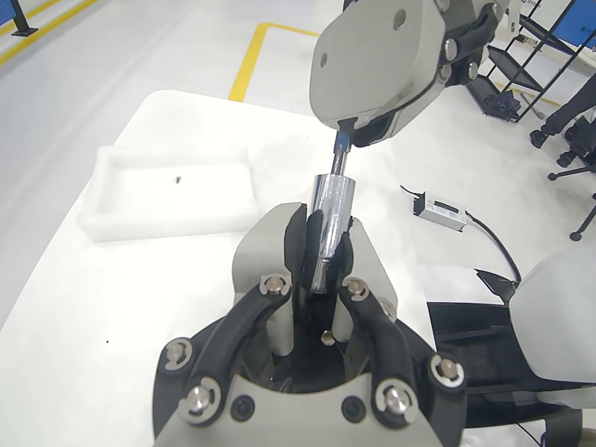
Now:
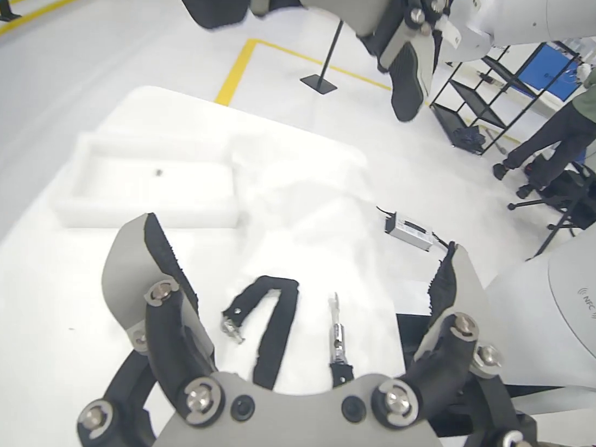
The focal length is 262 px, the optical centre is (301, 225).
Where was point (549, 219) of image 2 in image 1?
[594, 188]
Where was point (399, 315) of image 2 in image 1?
[430, 304]
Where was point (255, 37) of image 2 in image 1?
[266, 21]
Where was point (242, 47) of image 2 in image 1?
[253, 33]
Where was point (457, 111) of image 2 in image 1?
[488, 76]
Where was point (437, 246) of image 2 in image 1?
[471, 225]
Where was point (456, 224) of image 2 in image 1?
[492, 200]
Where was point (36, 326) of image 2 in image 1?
[74, 340]
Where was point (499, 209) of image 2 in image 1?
[539, 180]
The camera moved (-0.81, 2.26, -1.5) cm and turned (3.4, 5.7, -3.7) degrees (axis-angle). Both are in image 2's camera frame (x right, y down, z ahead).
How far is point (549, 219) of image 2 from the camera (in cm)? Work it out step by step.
Match in image 1: (594, 188)
Lens distortion: too large to triangulate
Depth ≈ 225.8 cm
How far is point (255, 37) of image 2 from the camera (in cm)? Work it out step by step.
Match in image 1: (266, 21)
Lens distortion: too large to triangulate
Depth ≈ 263.3 cm
